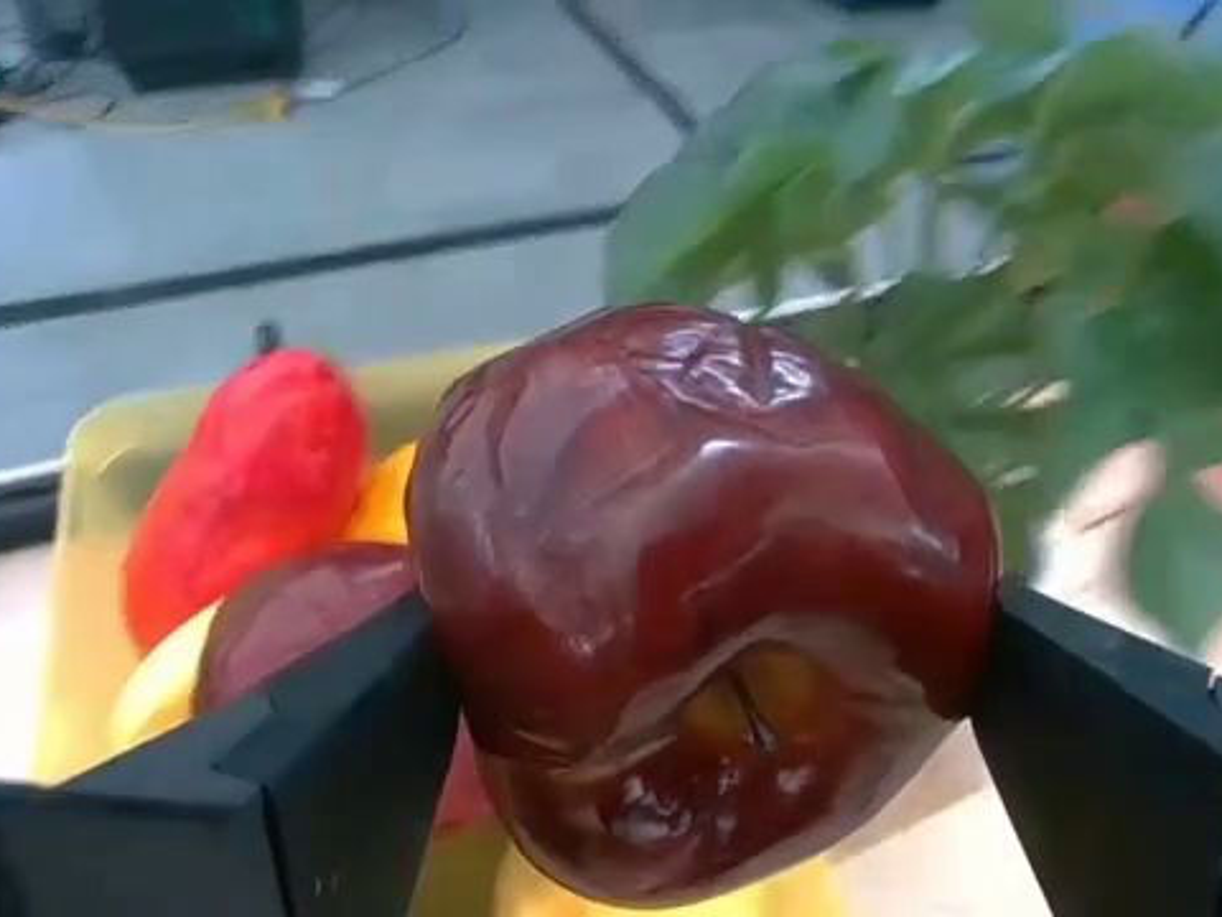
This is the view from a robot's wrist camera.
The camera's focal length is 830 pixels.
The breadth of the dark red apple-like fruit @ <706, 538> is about 6.2 centimeters.
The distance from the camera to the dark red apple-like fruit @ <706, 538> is 8.0 centimeters.
